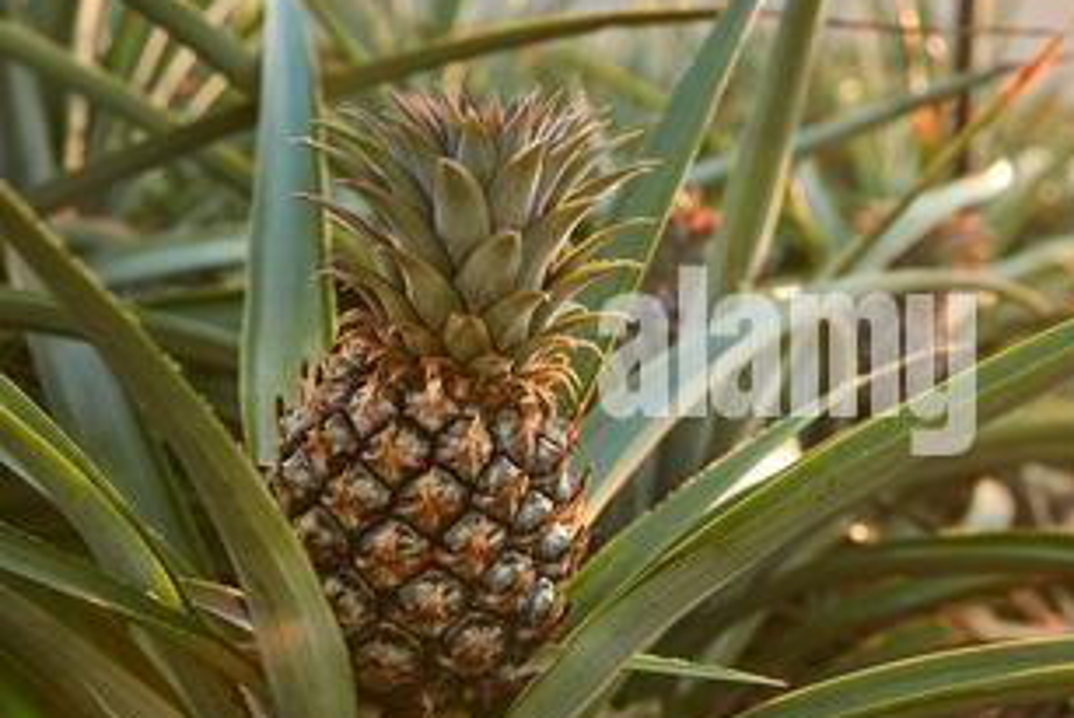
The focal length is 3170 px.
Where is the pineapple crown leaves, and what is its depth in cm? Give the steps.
Position in the image: (474, 225)
Edges: (341, 110), (585, 341)
Size in the image = √((585 - 341)² + (341 - 110)²) = 336 px
Actual size ≈ 13.0 cm
Depth = focal length × actual size / size in the image = 3170 × 13.0 / 336 = 122.6 cm
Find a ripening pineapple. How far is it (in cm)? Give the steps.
Position in the image: (453, 390)
Edges: (418, 712), (474, 103)
Size in the image = √((474 - 418)² + (712 - 103)²) = 612 px
Actual size ≈ 24.0 cm
Depth = focal length × actual size / size in the image = 3170 × 24.0 / 612 = 124.3 cm
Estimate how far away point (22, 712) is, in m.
1.30
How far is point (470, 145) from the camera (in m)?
1.22
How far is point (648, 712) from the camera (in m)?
1.67
